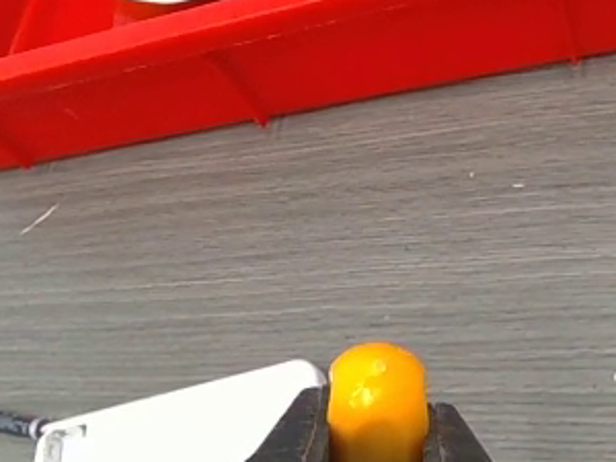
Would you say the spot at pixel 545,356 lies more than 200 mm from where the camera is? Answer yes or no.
Yes

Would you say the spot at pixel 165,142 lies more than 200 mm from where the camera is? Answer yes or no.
Yes

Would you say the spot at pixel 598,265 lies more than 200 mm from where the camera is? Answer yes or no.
Yes

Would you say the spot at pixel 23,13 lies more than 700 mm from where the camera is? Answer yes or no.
No

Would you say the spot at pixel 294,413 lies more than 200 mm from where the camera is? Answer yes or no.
No

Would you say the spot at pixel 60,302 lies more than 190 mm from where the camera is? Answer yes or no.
Yes

